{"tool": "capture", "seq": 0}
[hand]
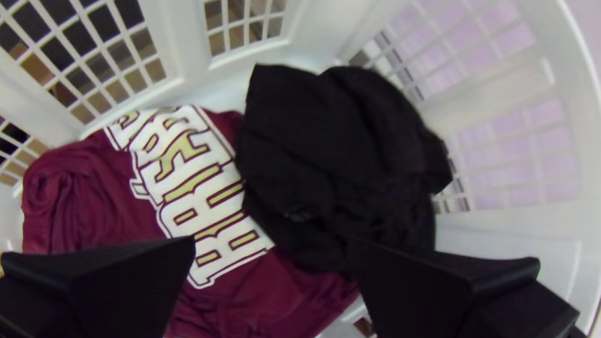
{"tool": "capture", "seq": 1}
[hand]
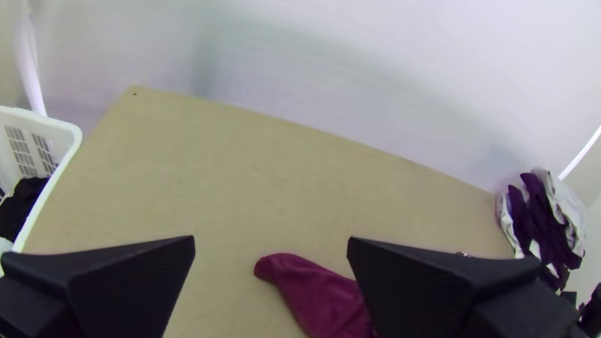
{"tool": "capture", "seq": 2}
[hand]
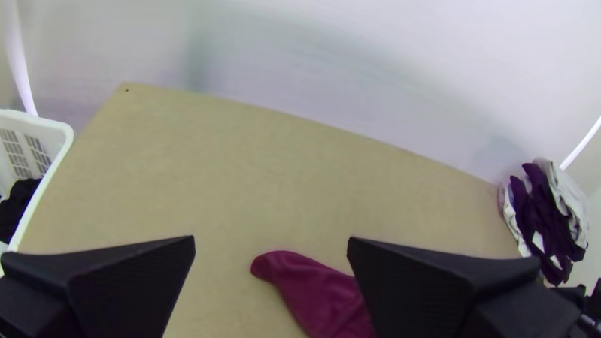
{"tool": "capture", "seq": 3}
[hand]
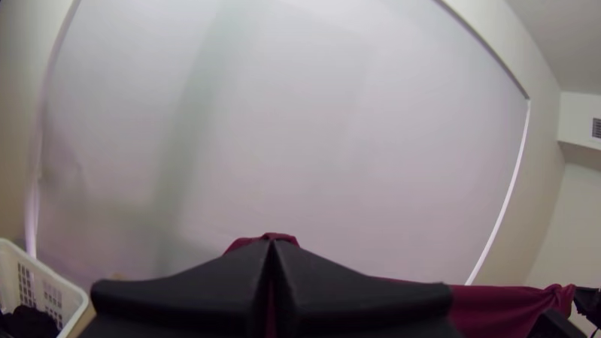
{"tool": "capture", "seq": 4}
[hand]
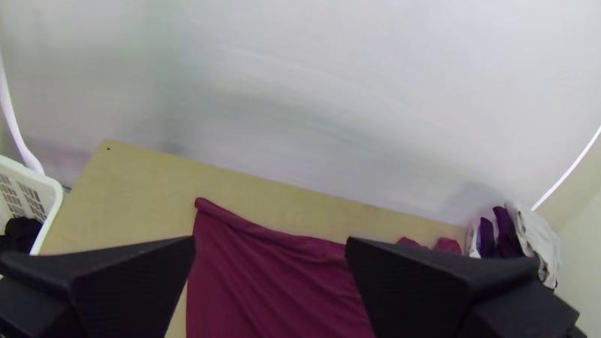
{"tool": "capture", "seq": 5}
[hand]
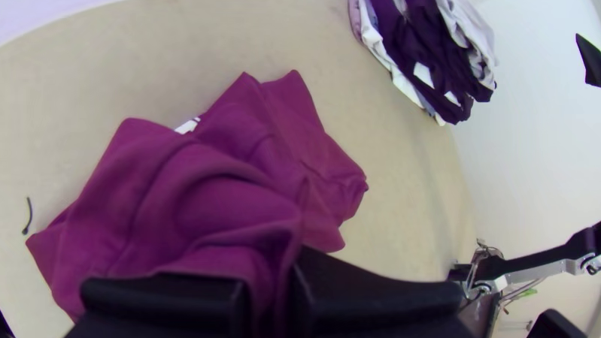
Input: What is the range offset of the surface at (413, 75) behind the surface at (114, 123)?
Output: 27.3 centimetres.
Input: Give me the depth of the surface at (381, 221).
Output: 36.6 centimetres.
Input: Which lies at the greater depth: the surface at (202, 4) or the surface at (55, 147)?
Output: The surface at (202, 4).
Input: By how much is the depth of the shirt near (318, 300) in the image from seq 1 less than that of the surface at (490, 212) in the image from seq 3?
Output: 71.3 centimetres.
